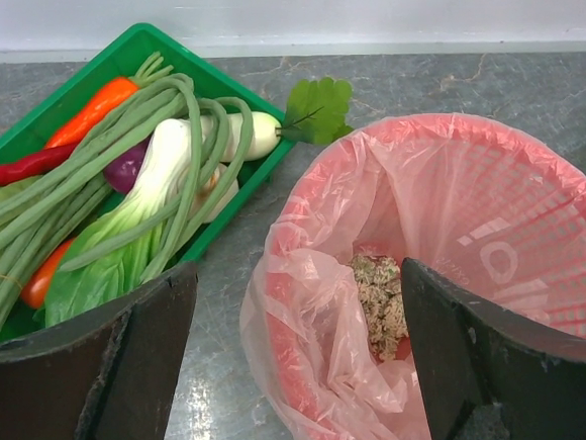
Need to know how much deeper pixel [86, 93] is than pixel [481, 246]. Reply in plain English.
by 0.102 m
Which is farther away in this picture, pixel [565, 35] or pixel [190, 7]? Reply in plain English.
Pixel [565, 35] is further away.
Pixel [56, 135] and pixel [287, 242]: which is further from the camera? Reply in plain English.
Pixel [56, 135] is farther.
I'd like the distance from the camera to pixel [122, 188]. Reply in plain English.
Pixel [122, 188] sits about 0.428 m away.
